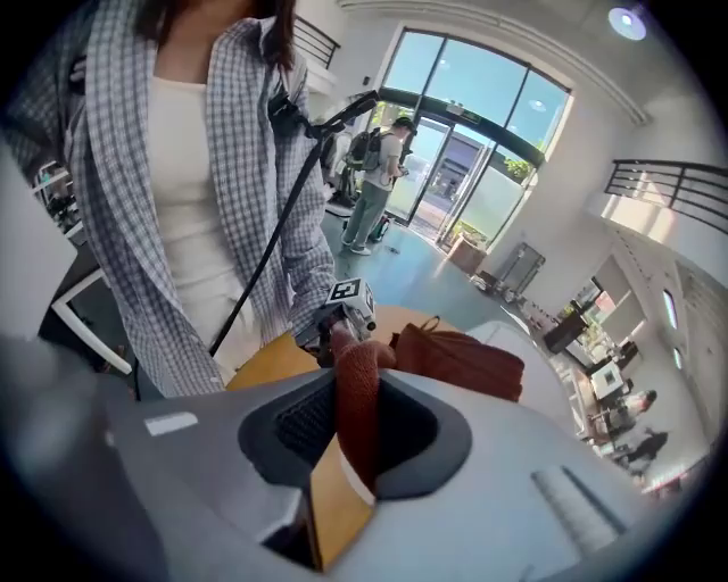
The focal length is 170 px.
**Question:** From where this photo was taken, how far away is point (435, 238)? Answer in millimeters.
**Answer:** ~3540 mm

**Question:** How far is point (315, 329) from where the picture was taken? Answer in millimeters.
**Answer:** ~278 mm

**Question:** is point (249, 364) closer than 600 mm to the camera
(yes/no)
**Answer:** Yes

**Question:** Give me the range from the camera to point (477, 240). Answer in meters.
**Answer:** ~3.014 m

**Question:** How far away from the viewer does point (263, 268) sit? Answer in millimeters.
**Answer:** ~245 mm

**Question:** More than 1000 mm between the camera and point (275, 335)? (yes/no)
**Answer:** No

